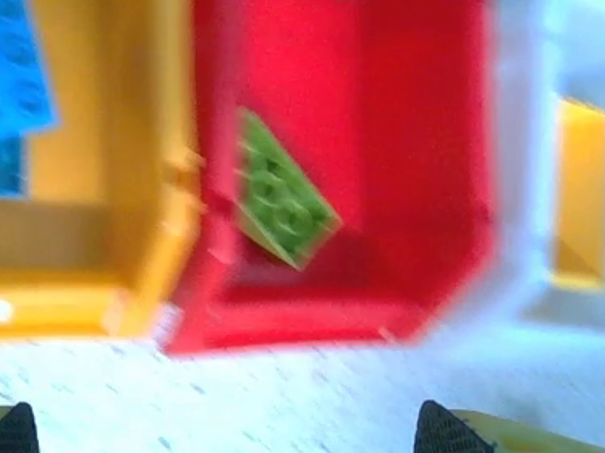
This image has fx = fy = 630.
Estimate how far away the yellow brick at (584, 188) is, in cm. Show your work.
True size ~ 10.2 cm
Edge pixels: (580, 290), (588, 104)
Size in pixels = sqrt((588 - 580)**2 + (290 - 104)**2) = 186 px
Depth = focal length * true size / size in pixels = 630 * 10.2 / 186 = 34.5 cm
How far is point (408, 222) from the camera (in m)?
0.28
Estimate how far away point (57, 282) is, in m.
0.22
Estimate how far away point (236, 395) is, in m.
0.28
